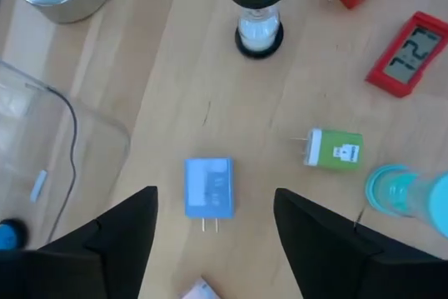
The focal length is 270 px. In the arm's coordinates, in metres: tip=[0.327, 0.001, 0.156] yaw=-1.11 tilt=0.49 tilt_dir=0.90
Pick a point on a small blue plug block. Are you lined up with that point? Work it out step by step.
Small blue plug block: pixel (211, 186)
Spot straight below the gripper: (237, 185)
Offset right in the image ≈ -0.023 m
Offset up in the image ≈ -0.001 m
Image right, in the arm's axes = (cos(yaw), sin(yaw)) = (cos(-1.11), sin(-1.11)) = (0.445, -0.896)
Image up, in the arm's axes = (-sin(yaw), cos(yaw)) = (0.896, 0.445)
Move = offset right × image right + offset up × image up = -0.023 × (0.445, -0.896) + (-0.001) × (0.896, 0.445) = (-0.011, 0.020) m
Target = tip + move = (0.327, 0.001) + (-0.011, 0.020) = (0.316, 0.021) m
Distance to move = √((-0.011)² + 0.020²) = 0.023 m
Lined up (within 0.02 m)? 0.023 ≥ 0.02, so no
